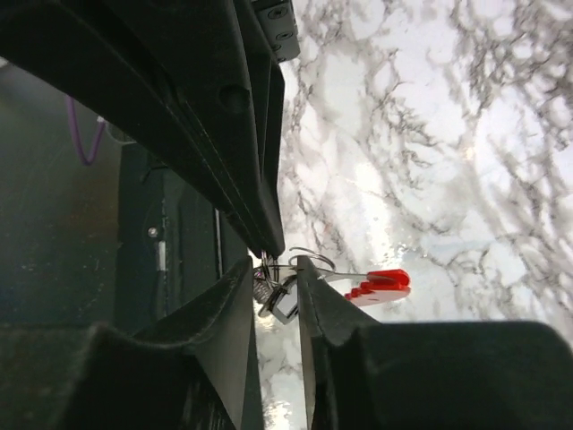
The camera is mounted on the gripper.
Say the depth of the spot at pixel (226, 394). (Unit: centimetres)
approx. 9.0 centimetres
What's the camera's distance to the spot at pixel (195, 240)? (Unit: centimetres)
approx. 41.2 centimetres
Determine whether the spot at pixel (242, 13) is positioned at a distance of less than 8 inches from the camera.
yes
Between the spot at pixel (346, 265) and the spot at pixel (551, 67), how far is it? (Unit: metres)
approx. 0.334 metres
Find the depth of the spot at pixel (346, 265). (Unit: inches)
approx. 14.6 inches
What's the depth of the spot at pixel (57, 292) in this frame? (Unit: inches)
approx. 16.5 inches
